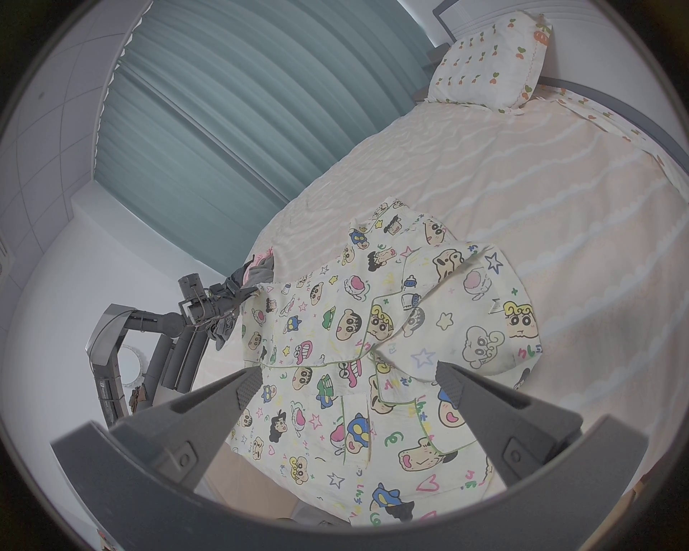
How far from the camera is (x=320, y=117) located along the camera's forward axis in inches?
43.00

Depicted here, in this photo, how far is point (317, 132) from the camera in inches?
46.25

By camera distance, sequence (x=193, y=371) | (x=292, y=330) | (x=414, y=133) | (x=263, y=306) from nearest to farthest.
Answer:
(x=292, y=330) < (x=263, y=306) < (x=414, y=133) < (x=193, y=371)

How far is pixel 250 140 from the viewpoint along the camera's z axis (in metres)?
1.182

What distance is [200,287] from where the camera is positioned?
15.11 inches

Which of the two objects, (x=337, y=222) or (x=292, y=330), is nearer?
(x=292, y=330)

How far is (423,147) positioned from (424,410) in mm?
628

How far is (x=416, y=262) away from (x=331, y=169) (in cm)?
108.7

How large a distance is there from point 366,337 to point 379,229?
0.234 meters

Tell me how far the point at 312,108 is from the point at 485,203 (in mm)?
1425

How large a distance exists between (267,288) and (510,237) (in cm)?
58.8

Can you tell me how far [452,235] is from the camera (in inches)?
10.07

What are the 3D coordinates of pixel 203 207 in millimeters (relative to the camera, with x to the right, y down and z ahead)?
(-1489, -726, 1598)

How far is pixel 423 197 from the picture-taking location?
0.350m

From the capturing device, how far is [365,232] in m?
0.419

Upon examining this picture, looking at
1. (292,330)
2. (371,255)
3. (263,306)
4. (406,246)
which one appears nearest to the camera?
(406,246)

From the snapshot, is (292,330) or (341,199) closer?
(292,330)

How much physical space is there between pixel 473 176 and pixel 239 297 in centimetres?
60.8

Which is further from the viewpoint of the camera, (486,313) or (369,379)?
(369,379)

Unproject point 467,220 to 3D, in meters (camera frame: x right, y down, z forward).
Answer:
(0.190, -0.087, 0.249)

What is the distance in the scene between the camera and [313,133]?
118.0cm

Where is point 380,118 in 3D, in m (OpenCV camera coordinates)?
(0.267, -1.157, 1.099)

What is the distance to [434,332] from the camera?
20.6cm
